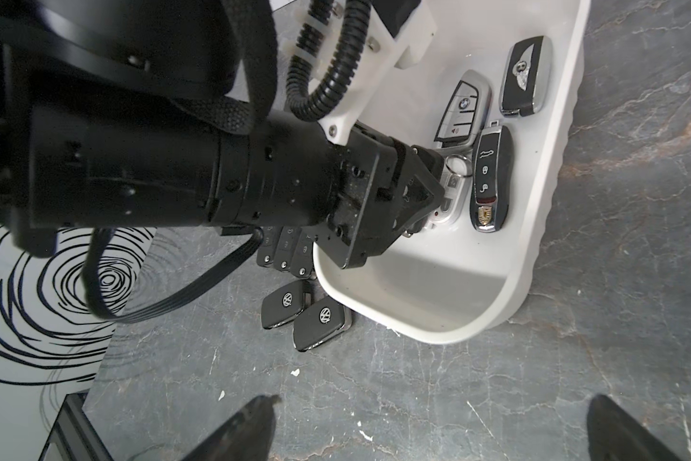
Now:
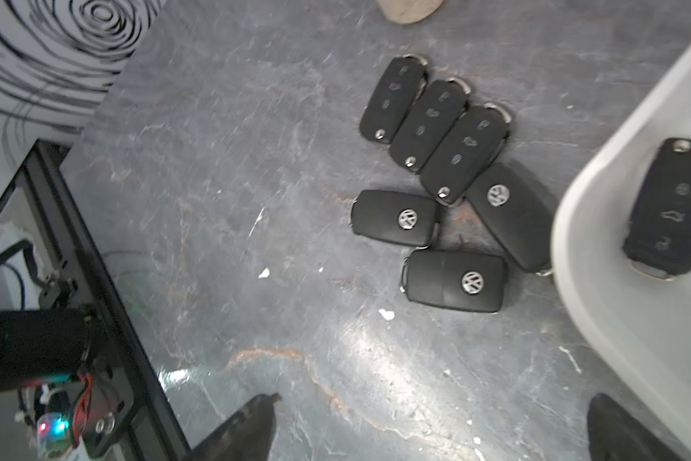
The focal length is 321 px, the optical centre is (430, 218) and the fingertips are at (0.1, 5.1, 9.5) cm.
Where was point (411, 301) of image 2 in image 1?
[304, 353]
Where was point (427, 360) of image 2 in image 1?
[322, 387]
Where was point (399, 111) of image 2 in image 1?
[274, 240]
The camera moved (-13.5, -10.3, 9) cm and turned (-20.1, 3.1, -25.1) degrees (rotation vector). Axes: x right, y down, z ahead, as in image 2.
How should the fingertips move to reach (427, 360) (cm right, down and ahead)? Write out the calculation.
In image 1: (322, 387)
Lens distortion: small
With the camera's turn undone = (322, 387) rotated by (20.1, -3.1, 25.1) degrees = (278, 207)
Shift in y = 207 − 360 = -153 px
Pixels from centre = 207 − 218 = -11 px
Depth = (focal length × move down − pixels from centre × move ahead) / shift = (321 × (-10.3) − (-11) × 9) / (-153) = (-3306.3 − (-99)) / (-153) = -3207.3 / (-153) = 21.0 cm
Right of the camera ≈ -0.2 cm
Down from the camera ≈ 8.6 cm
Offset = (right, down, depth) − fingertips = (-0.2, 8.6, 21.0) − (0.1, 5.1, 9.5) = (-0.3, 3.5, 11.5) cm
Between the fingers? no
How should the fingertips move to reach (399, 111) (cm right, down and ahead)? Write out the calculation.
In image 1: (274, 240)
Lens distortion: small
With the camera's turn undone = (274, 240) rotated by (20.1, -3.1, 25.1) degrees = (271, 45)
Shift in x = 271 − 399 = -128 px
Pixels from centre = 271 − 430 = -159 px
Depth = (focal length × move right − pixels from centre × move ahead) / shift = (321 × (-13.5) − (-159) × 9) / (-128) = (-4333.5 − (-1431)) / (-128) = -2902.5 / (-128) = 22.7 cm
Right of the camera ≈ -2.2 cm
Down from the camera ≈ -7.0 cm
Offset = (right, down, depth) − fingertips = (-2.2, -7.0, 22.7) − (0.1, 5.1, 9.5) = (-2.3, -12.1, 13.2) cm
Between the fingers? no
